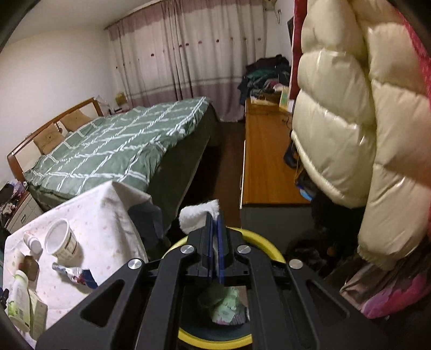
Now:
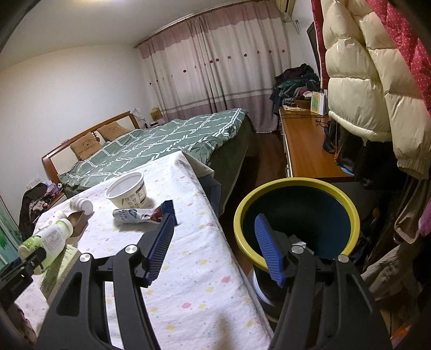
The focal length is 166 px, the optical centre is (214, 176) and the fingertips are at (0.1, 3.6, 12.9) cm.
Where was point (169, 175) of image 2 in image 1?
[96, 218]
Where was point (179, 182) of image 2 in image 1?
[102, 234]
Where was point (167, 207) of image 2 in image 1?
[86, 275]
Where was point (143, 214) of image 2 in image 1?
[72, 274]
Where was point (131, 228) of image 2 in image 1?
[68, 281]
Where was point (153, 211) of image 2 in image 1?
[79, 272]
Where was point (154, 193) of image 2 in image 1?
[84, 239]
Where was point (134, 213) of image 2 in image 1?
[66, 273]
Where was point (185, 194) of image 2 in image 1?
[106, 251]
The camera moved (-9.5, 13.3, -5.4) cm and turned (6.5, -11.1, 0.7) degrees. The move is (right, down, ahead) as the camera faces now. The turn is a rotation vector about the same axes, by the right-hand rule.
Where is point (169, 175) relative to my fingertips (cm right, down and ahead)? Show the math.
Same point in image 1: (96, 218)
Lens distortion: too large to triangulate
Estimated depth: about 37.1 cm
Right of the camera = (x - centre x) * depth / focal length = (169 - 214) * 37.1 / 166 = -10.1 cm
Down from the camera = (y - centre y) * depth / focal length = (175 - 176) * 37.1 / 166 = -0.2 cm
Offset = (right, down, depth) - fingertips = (-10.1, -0.2, 37.1) - (0.1, 3.6, 12.9) = (-10.2, -3.8, 24.2) cm
Between the fingers? no
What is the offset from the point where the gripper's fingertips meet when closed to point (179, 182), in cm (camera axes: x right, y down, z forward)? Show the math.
Same point in image 1: (102, 234)
Lens distortion: too large to triangulate
Estimated depth: about 33.6 cm
Right of the camera = (x - centre x) * depth / focal length = (179 - 214) * 33.6 / 166 = -7.1 cm
Down from the camera = (y - centre y) * depth / focal length = (182 - 176) * 33.6 / 166 = 1.2 cm
Offset = (right, down, depth) - fingertips = (-7.1, 1.2, 33.6) - (0.1, 3.6, 12.9) = (-7.2, -2.4, 20.7) cm
Between the fingers? no
